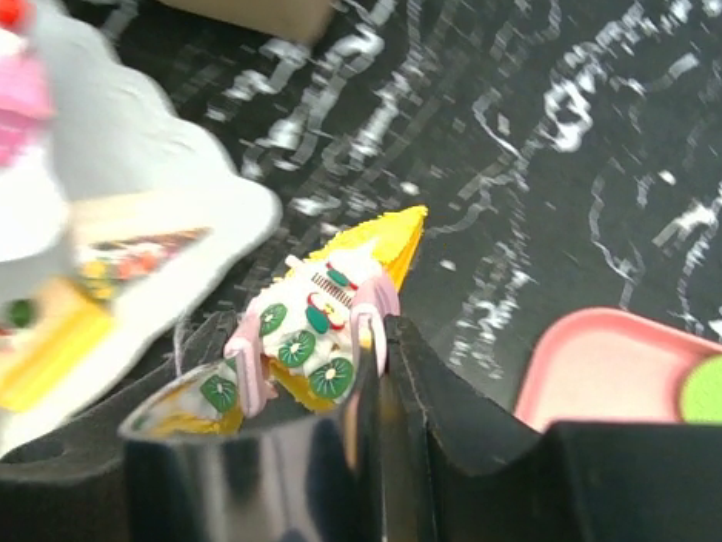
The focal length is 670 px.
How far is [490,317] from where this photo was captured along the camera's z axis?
1.114 ft

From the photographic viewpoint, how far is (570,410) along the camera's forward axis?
31.8cm

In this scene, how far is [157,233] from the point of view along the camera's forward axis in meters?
0.340

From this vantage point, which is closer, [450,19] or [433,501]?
[433,501]

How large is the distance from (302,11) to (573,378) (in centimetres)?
24.1

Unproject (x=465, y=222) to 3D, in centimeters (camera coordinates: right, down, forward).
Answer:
(5.6, -2.6, 35.7)

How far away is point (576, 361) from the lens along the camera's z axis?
0.325m

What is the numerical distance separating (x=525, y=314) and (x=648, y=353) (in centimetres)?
6.0

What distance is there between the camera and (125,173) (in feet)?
1.254

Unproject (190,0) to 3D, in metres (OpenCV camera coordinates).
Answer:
(-0.103, -0.163, 0.394)

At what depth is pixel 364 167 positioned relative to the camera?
37.4 cm

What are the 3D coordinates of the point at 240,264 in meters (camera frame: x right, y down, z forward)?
(-0.065, -0.004, 0.362)

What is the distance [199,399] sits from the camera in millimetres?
99

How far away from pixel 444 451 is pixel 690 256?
1.025 feet

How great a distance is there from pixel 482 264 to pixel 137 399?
0.895 feet

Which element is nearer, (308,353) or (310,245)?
(308,353)

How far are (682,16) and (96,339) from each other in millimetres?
374

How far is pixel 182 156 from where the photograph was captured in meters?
0.371

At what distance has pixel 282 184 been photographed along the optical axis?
1.229 feet

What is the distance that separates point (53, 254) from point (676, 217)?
325mm

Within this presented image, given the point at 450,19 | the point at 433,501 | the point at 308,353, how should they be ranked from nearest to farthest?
the point at 433,501 → the point at 308,353 → the point at 450,19

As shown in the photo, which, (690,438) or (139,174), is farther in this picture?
(139,174)

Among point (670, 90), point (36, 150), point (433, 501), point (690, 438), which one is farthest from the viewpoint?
point (670, 90)
